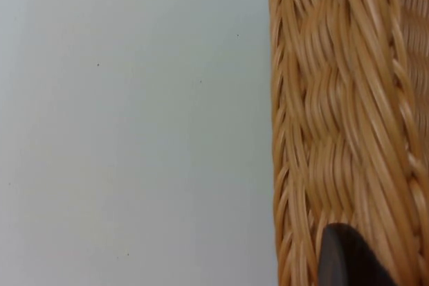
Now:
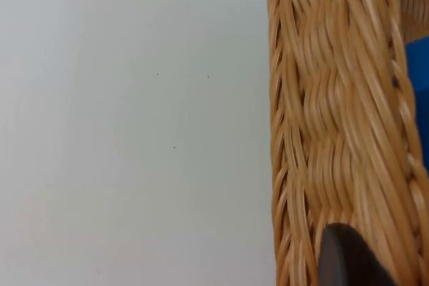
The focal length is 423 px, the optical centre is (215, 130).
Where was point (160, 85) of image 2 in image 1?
[85, 4]
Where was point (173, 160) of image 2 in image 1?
[97, 82]
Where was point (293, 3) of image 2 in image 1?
moved
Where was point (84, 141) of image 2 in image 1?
out of view
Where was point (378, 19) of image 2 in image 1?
moved
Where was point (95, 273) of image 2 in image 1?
[6, 188]
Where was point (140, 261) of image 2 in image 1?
[57, 180]
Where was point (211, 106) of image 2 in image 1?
[140, 32]
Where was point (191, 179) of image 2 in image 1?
[115, 103]
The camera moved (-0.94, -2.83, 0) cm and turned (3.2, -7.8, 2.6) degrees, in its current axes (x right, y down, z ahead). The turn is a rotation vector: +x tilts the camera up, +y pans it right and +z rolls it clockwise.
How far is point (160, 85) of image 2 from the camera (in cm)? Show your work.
Same point in image 1: (85, 4)
Lens distortion: small
Corrected for the turn = (85, 4) rotated by (-3.2, 7.8, -2.6) degrees = (142, 37)
Disparity in y = 37 - 85 = -48 px
Pixels from centre = 37 - 130 = -93 px
Depth = (focal length · move down - pixels from centre · move ahead) / disparity = (423 · (-2.83) - (-93) · 0) / (-48) = (-1197.09 - 0) / (-48) = -1197.09 / (-48) = 24.9 cm
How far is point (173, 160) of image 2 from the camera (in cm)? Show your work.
Same point in image 1: (97, 82)
Lens distortion: small
Corrected for the turn = (97, 82) rotated by (-3.2, 7.8, -2.6) degrees = (156, 111)
Disparity in y = 111 - 160 = -49 px
Pixels from centre = 111 - 130 = -19 px
Depth = (focal length · move down - pixels from centre · move ahead) / disparity = (423 · (-2.83) - (-19) · 0) / (-49) = (-1197.09 - 0) / (-49) = -1197.09 / (-49) = 24.4 cm
